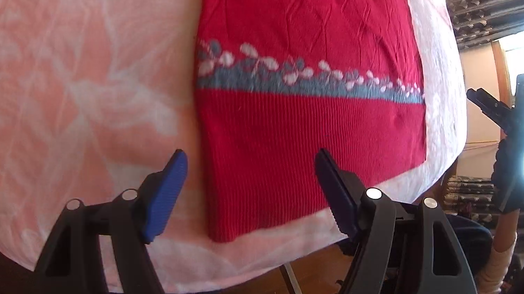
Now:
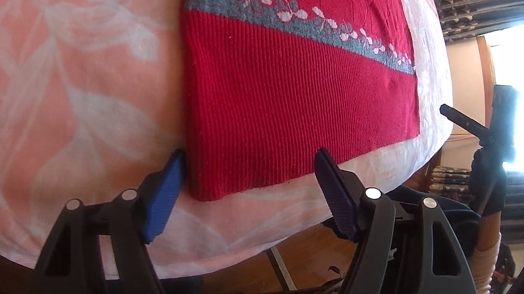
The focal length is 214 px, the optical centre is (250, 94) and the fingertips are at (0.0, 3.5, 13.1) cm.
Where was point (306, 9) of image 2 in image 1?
[312, 65]
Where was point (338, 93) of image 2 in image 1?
[340, 141]
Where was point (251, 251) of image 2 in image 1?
[258, 272]
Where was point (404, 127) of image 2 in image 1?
[408, 158]
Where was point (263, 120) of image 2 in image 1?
[268, 175]
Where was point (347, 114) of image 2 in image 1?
[348, 159]
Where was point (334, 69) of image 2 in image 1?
[338, 119]
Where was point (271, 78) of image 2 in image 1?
[276, 138]
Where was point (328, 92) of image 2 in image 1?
[330, 143]
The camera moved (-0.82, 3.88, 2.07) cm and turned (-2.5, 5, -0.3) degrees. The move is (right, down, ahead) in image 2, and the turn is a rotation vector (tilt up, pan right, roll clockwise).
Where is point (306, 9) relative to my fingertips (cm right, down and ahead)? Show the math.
Same point in image 1: (312, 65)
Lens distortion: too large to triangulate
Depth by eye ≈ 16.9 cm
Right of the camera ≈ 4.8 cm
Down from the camera ≈ -7.4 cm
From the fingertips = (right, down, depth) - fingertips = (4.8, -7.4, 16.9) - (0.0, 3.5, 13.1) = (4.8, -10.9, 3.8) cm
Between the fingers? no
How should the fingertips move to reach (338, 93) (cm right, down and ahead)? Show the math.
Same point in image 1: (340, 141)
Lens distortion: too large to triangulate
Depth by eye ≈ 18.0 cm
Right of the camera ≈ 7.8 cm
Down from the camera ≈ -0.1 cm
From the fingertips = (right, down, depth) - fingertips = (7.8, -0.1, 18.0) - (0.0, 3.5, 13.1) = (7.8, -3.6, 4.9) cm
Between the fingers? no
